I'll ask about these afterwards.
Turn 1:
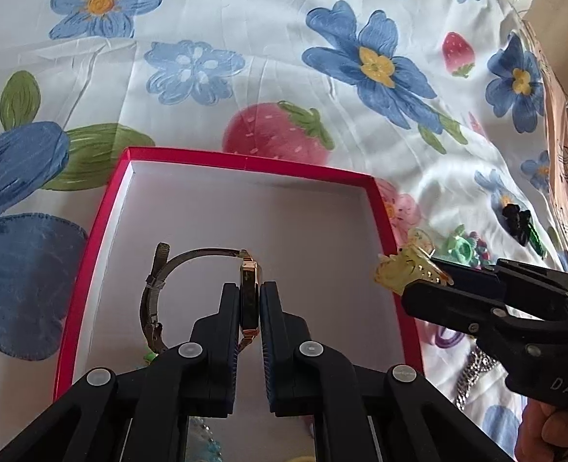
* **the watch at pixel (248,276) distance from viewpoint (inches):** 5
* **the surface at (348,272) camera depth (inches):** 9
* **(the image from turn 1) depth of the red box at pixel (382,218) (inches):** 9
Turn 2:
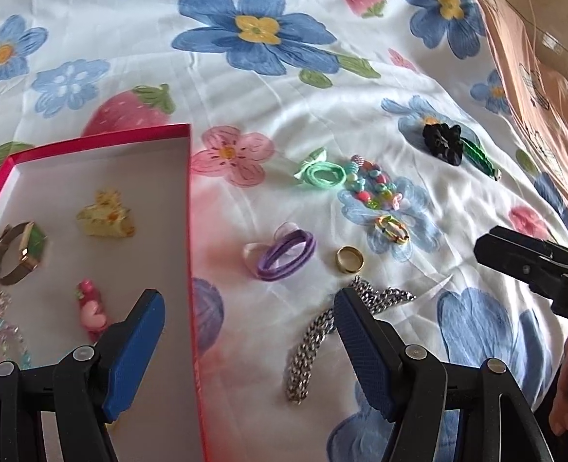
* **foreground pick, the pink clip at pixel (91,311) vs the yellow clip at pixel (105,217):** pink clip
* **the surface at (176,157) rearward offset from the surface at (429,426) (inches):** 8
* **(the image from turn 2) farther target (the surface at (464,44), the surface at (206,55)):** surface at (464,44)
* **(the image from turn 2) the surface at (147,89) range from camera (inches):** 12
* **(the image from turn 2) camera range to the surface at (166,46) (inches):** 14
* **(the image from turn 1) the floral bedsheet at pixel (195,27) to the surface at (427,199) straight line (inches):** 14
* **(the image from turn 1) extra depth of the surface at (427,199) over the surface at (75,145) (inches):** 4
